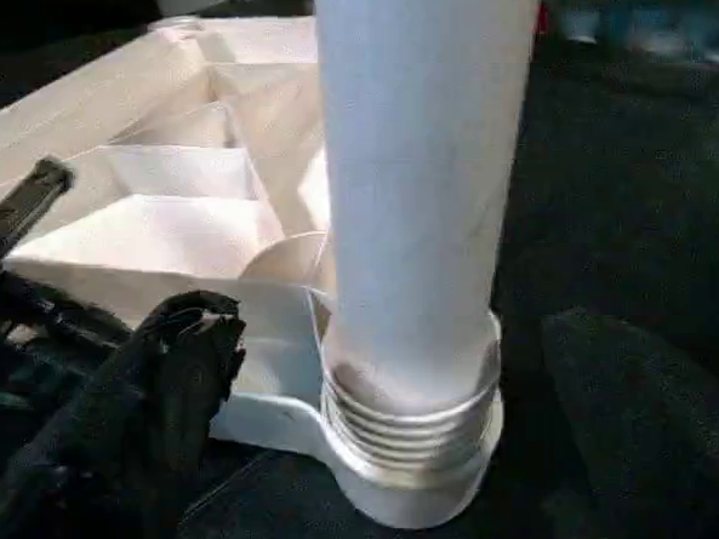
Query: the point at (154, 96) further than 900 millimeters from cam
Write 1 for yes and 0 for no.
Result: 0
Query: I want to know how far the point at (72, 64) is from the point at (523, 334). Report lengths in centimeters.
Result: about 64.5 centimeters
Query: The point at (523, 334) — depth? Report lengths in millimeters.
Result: about 210 millimeters
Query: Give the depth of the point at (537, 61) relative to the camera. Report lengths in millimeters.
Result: about 549 millimeters
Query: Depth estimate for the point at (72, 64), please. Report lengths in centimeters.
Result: about 59.4 centimeters
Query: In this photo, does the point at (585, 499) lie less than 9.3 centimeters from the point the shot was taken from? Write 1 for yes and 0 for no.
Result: 0
